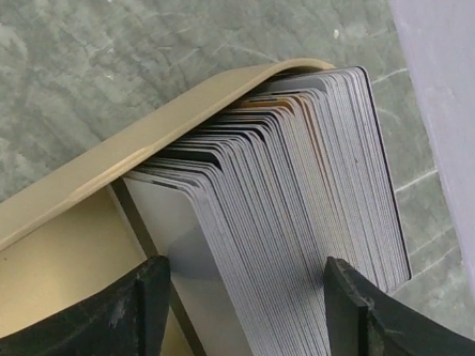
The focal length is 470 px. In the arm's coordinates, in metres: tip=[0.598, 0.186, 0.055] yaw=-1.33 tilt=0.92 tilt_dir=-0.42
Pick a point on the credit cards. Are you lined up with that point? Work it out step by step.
Credit cards: pixel (305, 222)
Where the gripper would land if lowered vertically: (246, 266)
Gap right in the image ≈ 0.010 m
Gap up in the image ≈ 0.015 m
Image right, in the arm's axes = (cos(yaw), sin(yaw)) = (cos(-1.33), sin(-1.33)) = (0.238, -0.971)
Image up, in the arm's axes = (-sin(yaw), cos(yaw)) = (0.971, 0.238)
Move = gap right * image right + gap up * image up = 0.010 * (0.238, -0.971) + 0.015 * (0.971, 0.238) = (0.017, -0.006) m
New position = tip + move = (0.598, 0.186) + (0.017, -0.006) = (0.615, 0.180) m
Length of the move = sqrt(0.017^2 + (-0.006)^2) = 0.018 m
Lined up (within 0.02 m)? 0.018 < 0.02, so yes
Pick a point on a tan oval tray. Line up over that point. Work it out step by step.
Tan oval tray: pixel (16, 222)
Where the gripper would land if lowered vertically: (246, 266)
Gap right in the image ≈ -0.063 m
Gap up in the image ≈ 0.022 m
Image right, in the arm's axes = (cos(yaw), sin(yaw)) = (cos(-1.33), sin(-1.33)) = (0.238, -0.971)
Image up, in the arm's axes = (-sin(yaw), cos(yaw)) = (0.971, 0.238)
Move = gap right * image right + gap up * image up = -0.063 * (0.238, -0.971) + 0.022 * (0.971, 0.238) = (0.006, 0.066) m
New position = tip + move = (0.598, 0.186) + (0.006, 0.066) = (0.604, 0.252) m
Length of the move = sqrt(0.006^2 + 0.066^2) = 0.066 m
Lined up already (within 0.02 m)? 0.066 >= 0.02, so no
